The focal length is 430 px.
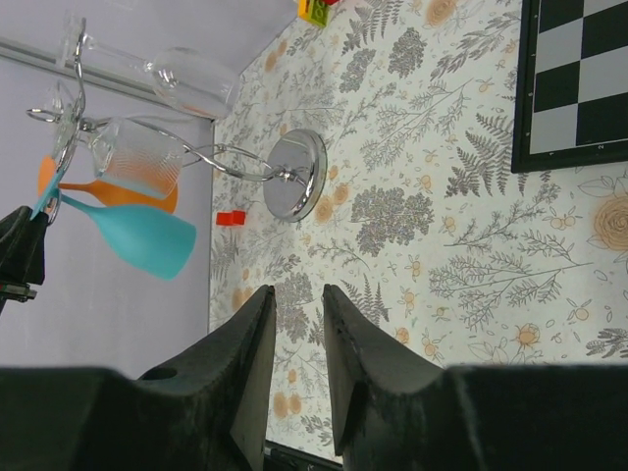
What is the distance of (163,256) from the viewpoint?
1.676 ft

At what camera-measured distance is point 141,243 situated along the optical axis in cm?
49.9

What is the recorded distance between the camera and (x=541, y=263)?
369 mm

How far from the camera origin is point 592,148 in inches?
12.98

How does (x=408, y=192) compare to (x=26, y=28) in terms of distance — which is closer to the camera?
(x=408, y=192)

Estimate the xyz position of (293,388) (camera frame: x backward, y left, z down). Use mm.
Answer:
(-619, 30, 224)

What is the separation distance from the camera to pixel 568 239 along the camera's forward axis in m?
0.355

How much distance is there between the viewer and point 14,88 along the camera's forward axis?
0.811 metres

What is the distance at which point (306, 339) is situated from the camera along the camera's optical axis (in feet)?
2.003

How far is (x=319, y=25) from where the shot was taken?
67.8 centimetres

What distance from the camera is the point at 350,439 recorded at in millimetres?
75

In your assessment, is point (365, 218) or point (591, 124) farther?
point (365, 218)

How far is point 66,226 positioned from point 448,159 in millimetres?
739

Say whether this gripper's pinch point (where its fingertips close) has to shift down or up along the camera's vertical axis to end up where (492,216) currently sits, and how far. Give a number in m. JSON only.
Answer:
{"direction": "up", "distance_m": 0.038}

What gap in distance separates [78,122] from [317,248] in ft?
1.123

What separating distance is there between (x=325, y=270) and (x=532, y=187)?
29.4 centimetres

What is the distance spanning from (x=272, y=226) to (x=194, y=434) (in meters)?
0.676

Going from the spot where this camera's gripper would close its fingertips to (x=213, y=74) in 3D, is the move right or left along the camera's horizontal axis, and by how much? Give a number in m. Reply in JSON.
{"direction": "left", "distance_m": 0.111}

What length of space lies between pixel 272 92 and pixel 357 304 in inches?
17.60

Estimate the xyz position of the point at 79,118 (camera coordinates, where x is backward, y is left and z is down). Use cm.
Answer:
(-39.6, 22.3, -11.2)

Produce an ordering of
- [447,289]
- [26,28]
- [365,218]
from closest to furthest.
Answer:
[447,289], [365,218], [26,28]

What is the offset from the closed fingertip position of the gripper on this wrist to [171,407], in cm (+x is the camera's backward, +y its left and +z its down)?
(10.6, 1.0, -0.2)

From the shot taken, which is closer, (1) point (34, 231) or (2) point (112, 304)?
(1) point (34, 231)

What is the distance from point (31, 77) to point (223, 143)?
400 mm

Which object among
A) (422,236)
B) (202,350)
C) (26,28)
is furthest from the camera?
(26,28)

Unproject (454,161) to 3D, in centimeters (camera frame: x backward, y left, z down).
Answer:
(-45.1, -14.8, -7.8)

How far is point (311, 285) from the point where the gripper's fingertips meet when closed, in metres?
0.472
